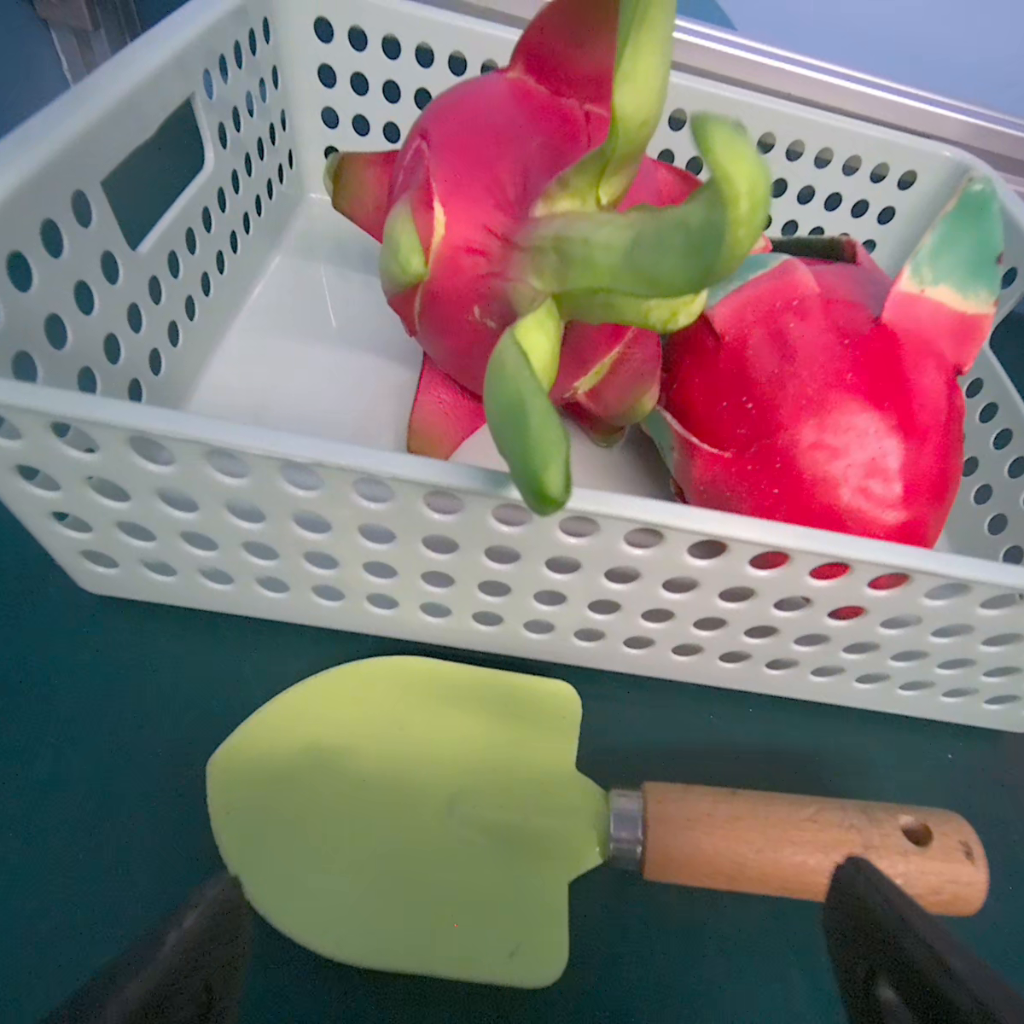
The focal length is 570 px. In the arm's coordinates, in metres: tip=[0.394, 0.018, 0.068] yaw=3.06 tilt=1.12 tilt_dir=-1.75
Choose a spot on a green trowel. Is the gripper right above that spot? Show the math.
Green trowel: pixel (412, 823)
Going straight down, the gripper lands at: (489, 908)
Offset right in the picture: about -0.020 m
Offset up in the picture: about 0.017 m
Picture right, in the arm's axes = (cos(yaw), sin(yaw)) = (cos(3.06), sin(3.06)) = (-0.997, 0.082)
Picture up, in the arm's axes = (-sin(yaw), cos(yaw)) = (-0.082, -0.997)
Move = offset right * picture right + offset up * picture up = -0.020 * (-0.997, 0.082) + 0.017 * (-0.082, -0.997) = (0.019, -0.019) m
Target = tip + move = (0.394, 0.018) + (0.019, -0.019) = (0.413, -0.001) m
Length of the move = sqrt(0.019^2 + (-0.019)^2) = 0.027 m
Lined up (within 0.02 m)? 0.027 >= 0.02, so no
